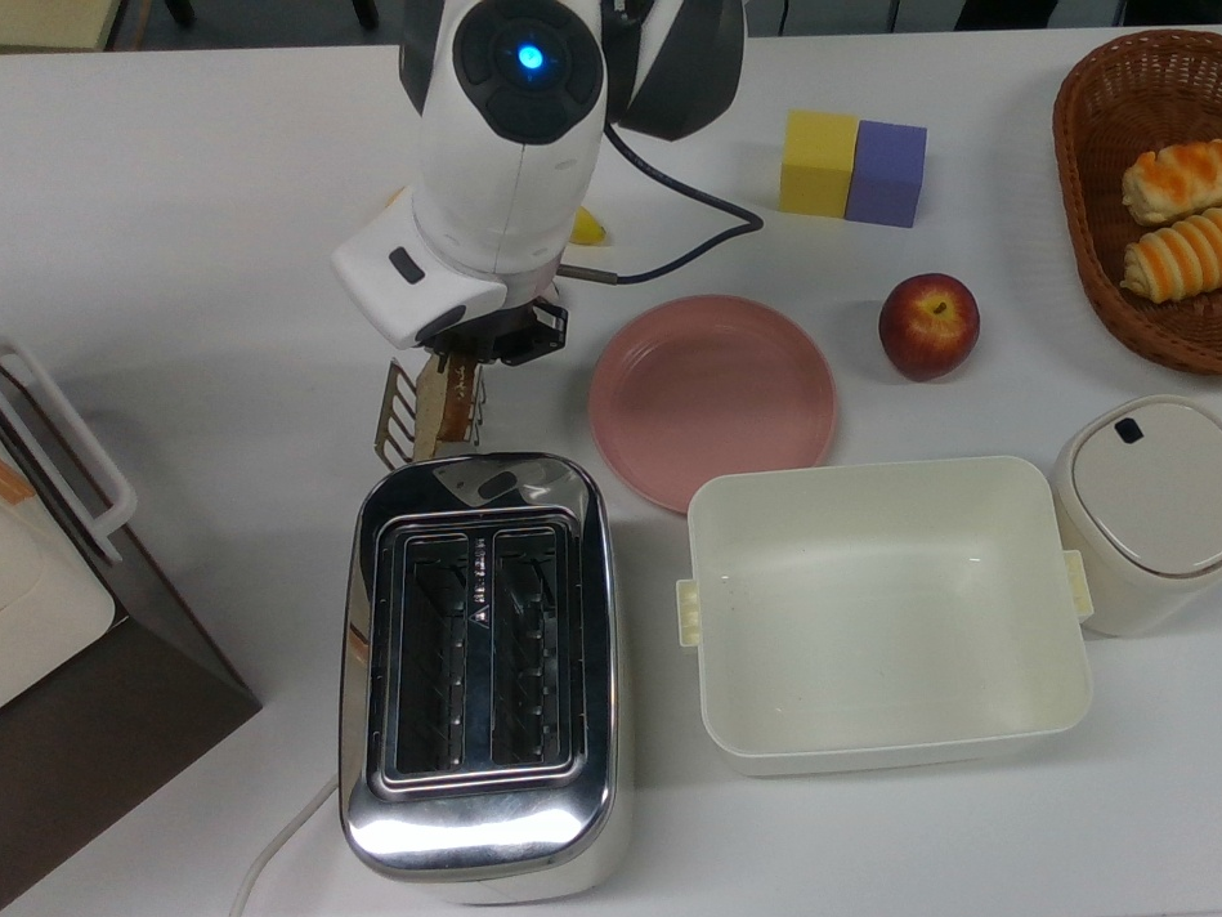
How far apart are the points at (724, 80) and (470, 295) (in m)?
0.182
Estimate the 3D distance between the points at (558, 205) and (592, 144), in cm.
3.8
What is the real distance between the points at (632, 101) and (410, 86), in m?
0.116
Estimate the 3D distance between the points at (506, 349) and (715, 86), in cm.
26.6
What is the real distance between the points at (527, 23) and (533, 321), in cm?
25.9
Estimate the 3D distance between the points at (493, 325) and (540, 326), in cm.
7.1
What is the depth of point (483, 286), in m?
0.631
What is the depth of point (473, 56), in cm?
51.5
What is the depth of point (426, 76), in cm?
57.3
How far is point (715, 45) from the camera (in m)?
0.607
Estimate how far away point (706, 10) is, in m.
0.604
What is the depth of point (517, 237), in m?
0.590
